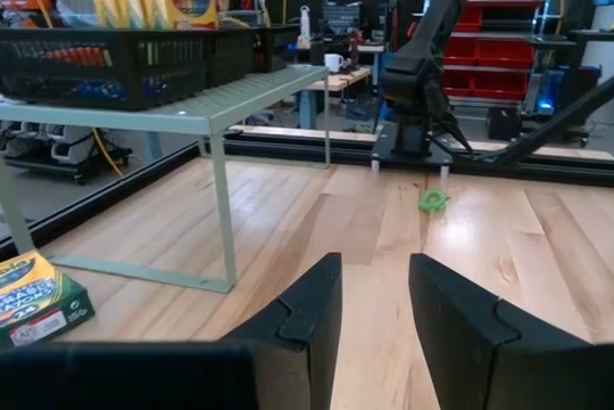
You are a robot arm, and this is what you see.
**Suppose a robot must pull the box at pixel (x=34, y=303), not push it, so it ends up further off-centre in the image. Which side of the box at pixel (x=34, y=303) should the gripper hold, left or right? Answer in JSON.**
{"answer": "left"}

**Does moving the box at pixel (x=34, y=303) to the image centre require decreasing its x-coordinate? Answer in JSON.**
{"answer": "no"}

